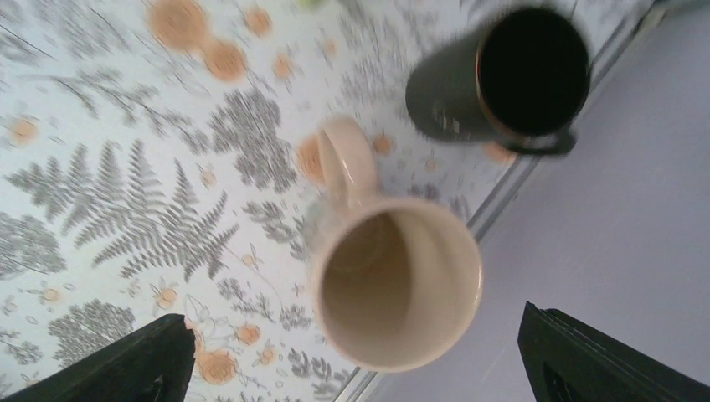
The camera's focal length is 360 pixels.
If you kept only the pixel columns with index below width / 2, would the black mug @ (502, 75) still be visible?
no
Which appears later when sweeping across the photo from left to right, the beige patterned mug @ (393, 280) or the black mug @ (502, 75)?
the black mug
